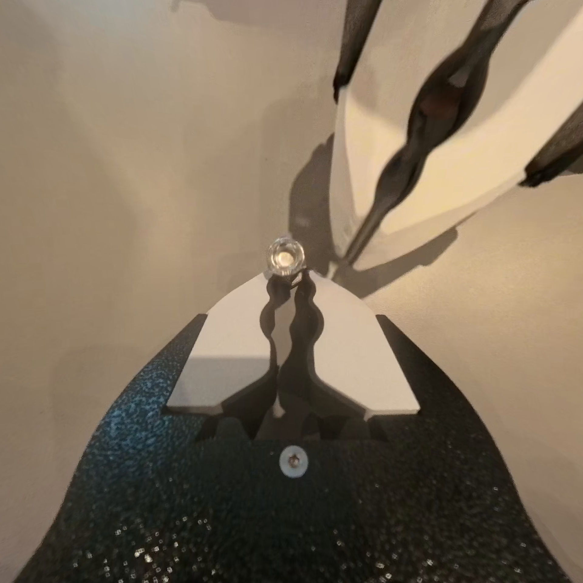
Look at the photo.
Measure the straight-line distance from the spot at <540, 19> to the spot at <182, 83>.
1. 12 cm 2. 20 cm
2
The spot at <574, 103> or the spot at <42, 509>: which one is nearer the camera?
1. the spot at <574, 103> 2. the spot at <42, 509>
1
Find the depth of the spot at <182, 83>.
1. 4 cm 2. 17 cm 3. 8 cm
2
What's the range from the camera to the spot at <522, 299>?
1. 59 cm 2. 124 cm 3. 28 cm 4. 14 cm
4
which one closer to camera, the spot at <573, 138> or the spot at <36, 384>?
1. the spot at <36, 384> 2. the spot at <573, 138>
2
